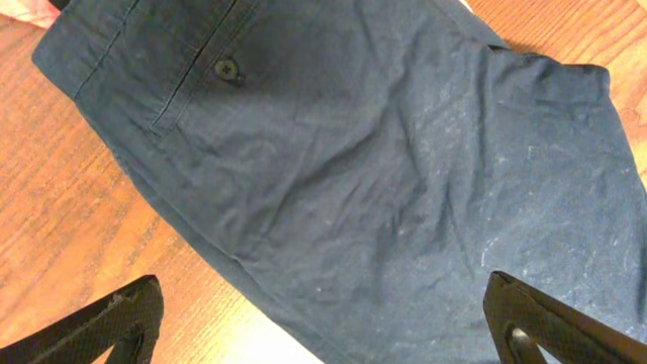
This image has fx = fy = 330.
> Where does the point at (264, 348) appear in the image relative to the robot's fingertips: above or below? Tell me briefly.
In the image, the point at (264, 348) is below the robot's fingertips.
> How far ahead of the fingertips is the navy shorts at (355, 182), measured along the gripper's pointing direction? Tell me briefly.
Something like 15.4 cm.
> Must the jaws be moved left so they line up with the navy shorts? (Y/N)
N
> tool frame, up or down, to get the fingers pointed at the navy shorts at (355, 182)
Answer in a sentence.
Go down.
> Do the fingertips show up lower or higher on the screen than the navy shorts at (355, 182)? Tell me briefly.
In the picture, the fingertips appear lower than the navy shorts at (355, 182).
